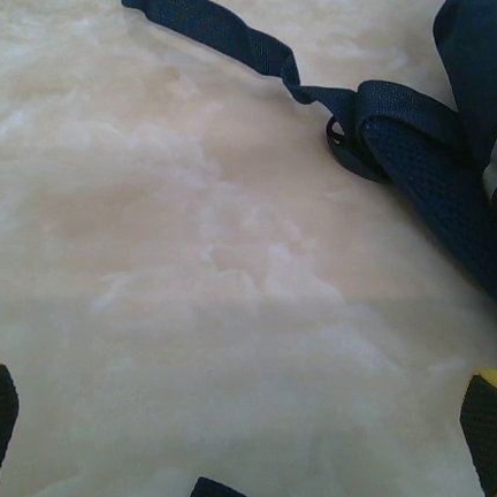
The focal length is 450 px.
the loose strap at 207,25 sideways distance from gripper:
left 1.6 cm
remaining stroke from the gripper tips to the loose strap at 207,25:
19.3 cm
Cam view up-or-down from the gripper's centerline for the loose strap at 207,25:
up
